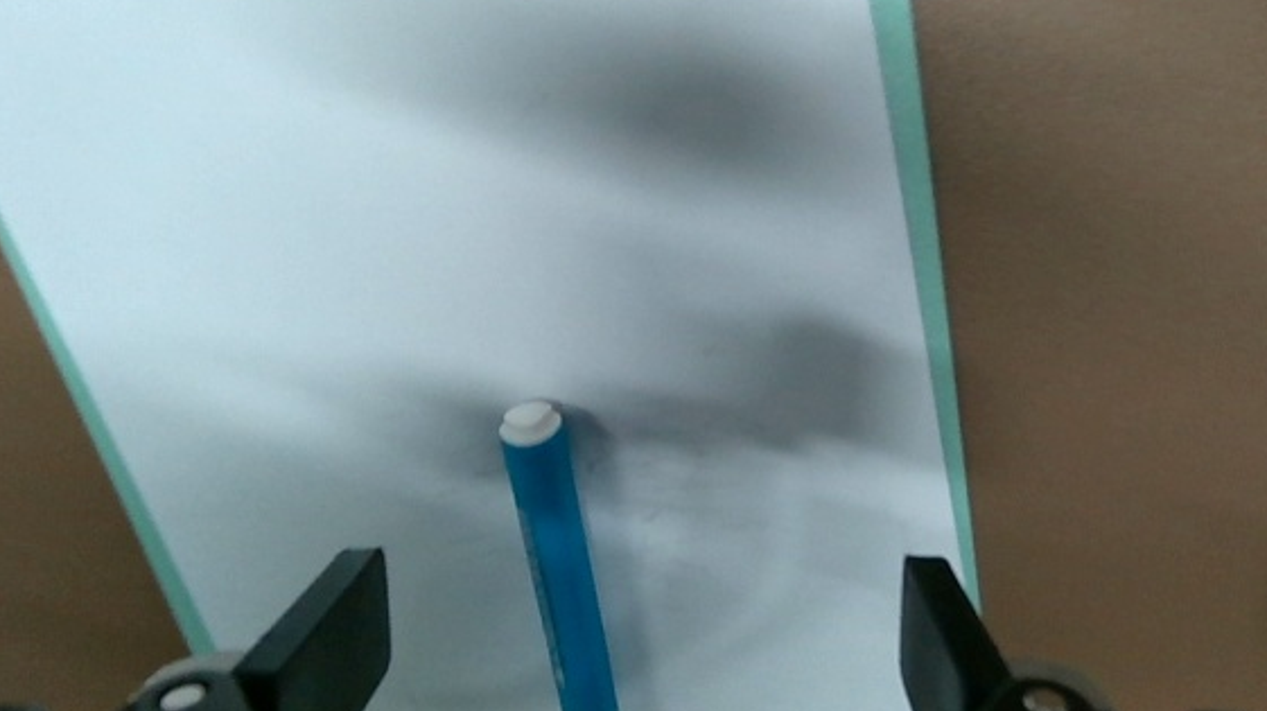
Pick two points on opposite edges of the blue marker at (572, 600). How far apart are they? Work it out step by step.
Real size: about 1.5 cm
Edge pixels: (539, 606), (597, 596)
Size in pixels = sqrt((597 - 539)^2 + (606 - 596)^2) = 59 px
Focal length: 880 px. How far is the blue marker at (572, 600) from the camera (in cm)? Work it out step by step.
Distance from the camera = focal length * real size / size in pixels = 880 * 1.5 / 59 = 22.4 cm
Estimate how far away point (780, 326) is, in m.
0.212
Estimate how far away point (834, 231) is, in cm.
20.4
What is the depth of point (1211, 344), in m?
0.214
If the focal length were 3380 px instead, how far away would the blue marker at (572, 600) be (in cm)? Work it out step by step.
Distance from the camera = focal length * real size / size in pixels = 3380 * 1.5 / 59 = 85.9 cm
